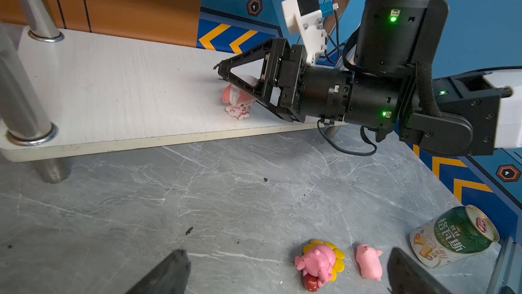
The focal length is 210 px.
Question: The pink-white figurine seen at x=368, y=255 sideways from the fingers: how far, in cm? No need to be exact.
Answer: It's 12 cm to the right.

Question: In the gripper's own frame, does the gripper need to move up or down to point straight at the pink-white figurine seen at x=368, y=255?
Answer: It's down in the gripper's frame.

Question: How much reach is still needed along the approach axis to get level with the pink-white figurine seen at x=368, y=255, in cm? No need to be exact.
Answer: Around 14 cm forward.

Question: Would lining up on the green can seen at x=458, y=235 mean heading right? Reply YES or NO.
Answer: YES

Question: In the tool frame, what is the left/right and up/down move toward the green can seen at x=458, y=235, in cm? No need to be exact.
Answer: Move the gripper 26 cm to the right and 17 cm down.

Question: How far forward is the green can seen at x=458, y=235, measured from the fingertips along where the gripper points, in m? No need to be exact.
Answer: 0.16 m from the fingertips.

